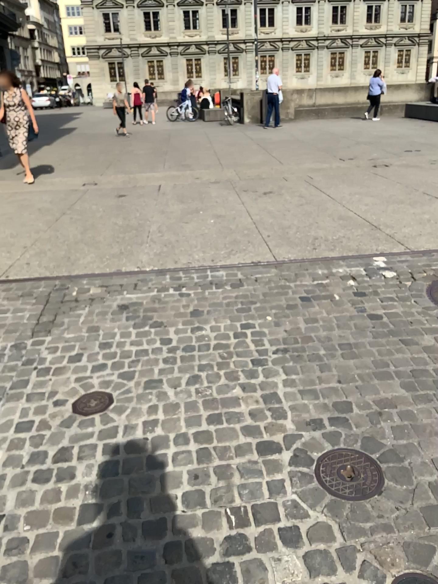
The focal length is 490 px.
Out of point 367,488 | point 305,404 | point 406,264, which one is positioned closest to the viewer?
point 367,488

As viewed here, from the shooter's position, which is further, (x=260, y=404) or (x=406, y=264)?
(x=406, y=264)

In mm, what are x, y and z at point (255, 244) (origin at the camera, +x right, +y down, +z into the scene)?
(337, -373, 4414)

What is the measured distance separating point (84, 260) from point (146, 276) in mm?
759

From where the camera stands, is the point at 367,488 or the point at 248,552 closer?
the point at 248,552

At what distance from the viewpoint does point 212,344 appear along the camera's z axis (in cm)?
281

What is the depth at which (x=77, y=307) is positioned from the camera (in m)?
3.31

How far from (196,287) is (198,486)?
6.01 ft

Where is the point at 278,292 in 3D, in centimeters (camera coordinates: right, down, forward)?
(42, 4, 341)

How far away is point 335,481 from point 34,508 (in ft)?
3.72

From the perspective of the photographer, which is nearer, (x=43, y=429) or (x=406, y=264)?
(x=43, y=429)

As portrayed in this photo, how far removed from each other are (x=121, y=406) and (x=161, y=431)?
288mm

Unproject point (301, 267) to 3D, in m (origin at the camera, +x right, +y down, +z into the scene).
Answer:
(0.65, -0.15, 3.86)

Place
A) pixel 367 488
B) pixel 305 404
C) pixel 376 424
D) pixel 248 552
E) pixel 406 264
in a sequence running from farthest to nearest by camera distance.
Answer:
1. pixel 406 264
2. pixel 305 404
3. pixel 376 424
4. pixel 367 488
5. pixel 248 552

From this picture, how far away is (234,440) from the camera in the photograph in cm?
208

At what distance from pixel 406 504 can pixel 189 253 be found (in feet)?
9.61

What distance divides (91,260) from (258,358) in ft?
7.03

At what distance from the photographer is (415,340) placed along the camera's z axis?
2730 mm

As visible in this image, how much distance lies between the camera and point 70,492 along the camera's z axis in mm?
1876

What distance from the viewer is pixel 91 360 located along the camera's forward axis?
2.72 meters

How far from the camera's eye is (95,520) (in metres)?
1.76

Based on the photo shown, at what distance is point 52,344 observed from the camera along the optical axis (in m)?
2.88

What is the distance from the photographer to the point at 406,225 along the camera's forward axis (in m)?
4.55
